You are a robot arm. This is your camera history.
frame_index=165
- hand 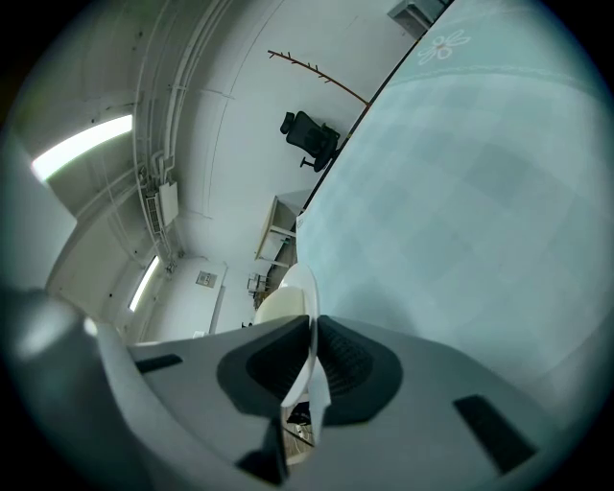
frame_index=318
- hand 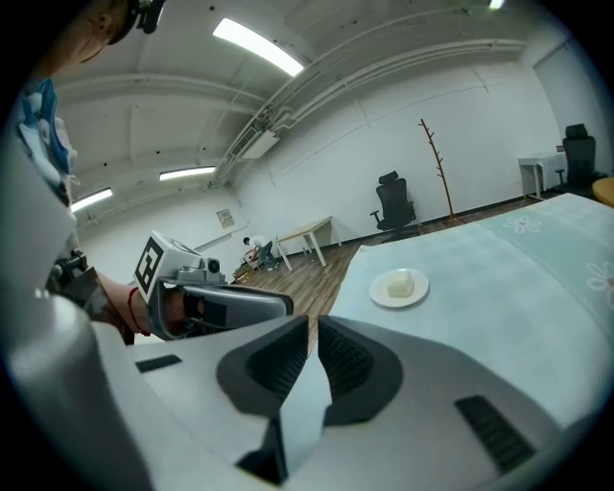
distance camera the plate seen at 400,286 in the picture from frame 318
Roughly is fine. I'd say 0.3 meters.
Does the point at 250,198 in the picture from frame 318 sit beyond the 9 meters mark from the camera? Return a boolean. False
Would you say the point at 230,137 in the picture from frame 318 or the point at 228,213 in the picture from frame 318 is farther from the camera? The farther one is the point at 228,213 in the picture from frame 318.
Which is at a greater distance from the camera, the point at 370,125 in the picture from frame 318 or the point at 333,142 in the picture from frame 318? It's the point at 333,142 in the picture from frame 318.
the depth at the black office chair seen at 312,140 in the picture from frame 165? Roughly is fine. Depth: 1.9 meters.
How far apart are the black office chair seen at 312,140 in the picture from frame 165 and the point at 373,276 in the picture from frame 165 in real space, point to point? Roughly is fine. approx 2.4 meters
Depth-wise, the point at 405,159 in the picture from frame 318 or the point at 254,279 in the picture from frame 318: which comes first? The point at 405,159 in the picture from frame 318 is nearer.
